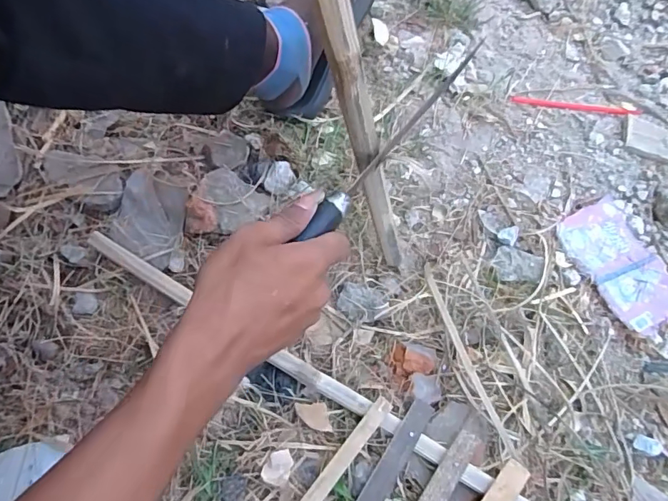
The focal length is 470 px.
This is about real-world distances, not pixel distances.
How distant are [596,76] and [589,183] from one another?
0.191 m

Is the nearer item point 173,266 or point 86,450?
point 86,450

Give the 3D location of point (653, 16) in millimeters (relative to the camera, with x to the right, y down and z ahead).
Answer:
(504, -370, 769)

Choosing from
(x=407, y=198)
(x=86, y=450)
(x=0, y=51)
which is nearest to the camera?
(x=86, y=450)

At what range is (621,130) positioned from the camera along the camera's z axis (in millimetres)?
678

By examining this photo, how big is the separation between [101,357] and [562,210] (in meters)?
0.564

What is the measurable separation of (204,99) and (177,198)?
4.80 inches

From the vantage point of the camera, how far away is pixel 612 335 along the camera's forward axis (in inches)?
21.73

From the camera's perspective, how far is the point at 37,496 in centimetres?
23.2

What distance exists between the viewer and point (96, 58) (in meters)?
0.343

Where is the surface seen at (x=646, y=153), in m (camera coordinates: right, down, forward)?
(0.424, -0.132, 0.661)

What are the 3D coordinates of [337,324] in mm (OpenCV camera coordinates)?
(4, 79, 505)

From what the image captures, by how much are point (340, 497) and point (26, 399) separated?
0.306 metres

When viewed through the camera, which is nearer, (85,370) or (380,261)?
(85,370)

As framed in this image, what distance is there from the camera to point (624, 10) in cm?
77.2

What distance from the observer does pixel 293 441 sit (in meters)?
0.444

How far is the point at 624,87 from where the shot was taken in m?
0.712

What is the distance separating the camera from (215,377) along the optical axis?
27.0 cm

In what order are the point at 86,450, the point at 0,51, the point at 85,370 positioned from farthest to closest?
the point at 85,370
the point at 0,51
the point at 86,450

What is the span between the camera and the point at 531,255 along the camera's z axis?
56.4 cm

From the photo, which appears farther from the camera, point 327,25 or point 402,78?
point 402,78

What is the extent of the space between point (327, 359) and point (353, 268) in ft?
0.342

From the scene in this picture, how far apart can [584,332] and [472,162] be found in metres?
0.245
